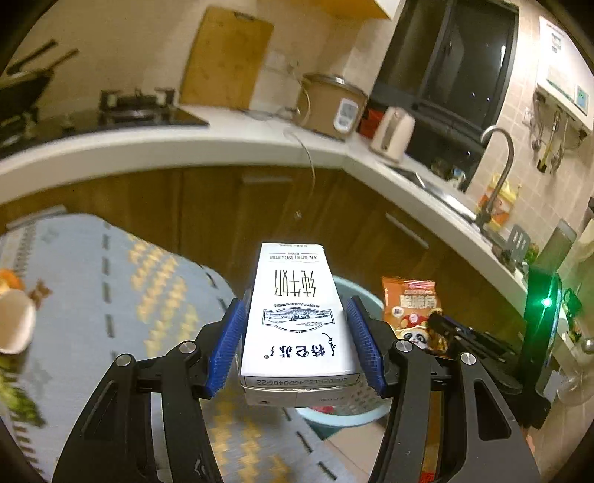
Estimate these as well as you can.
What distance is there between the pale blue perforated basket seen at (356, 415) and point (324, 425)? Roughly 4.1 centimeters in a straight line.
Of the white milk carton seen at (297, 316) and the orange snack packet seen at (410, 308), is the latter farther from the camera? Yes
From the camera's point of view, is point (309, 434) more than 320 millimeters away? No
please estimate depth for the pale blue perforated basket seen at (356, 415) Somewhere near 21.5 centimeters.
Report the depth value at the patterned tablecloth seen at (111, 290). Somewhere near 17.8 centimeters.
